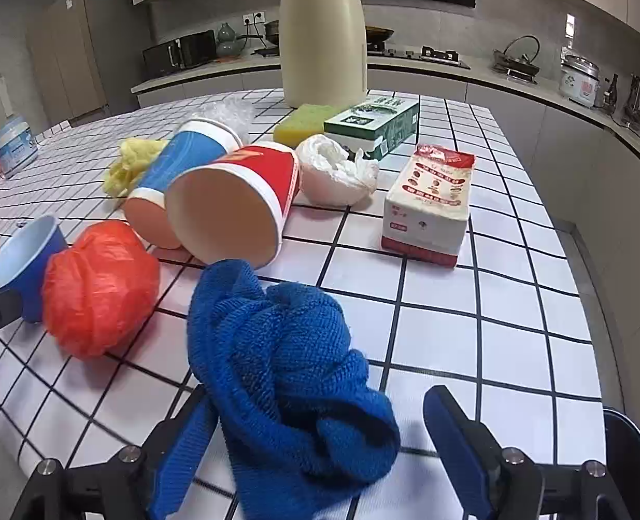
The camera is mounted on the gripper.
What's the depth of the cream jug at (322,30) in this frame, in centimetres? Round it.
35 cm.
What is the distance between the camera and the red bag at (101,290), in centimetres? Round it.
12 cm.
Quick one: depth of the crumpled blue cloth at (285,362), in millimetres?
102 mm.
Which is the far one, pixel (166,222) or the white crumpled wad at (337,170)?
The white crumpled wad at (337,170).
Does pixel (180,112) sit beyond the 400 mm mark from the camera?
Yes.
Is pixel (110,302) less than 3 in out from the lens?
No.
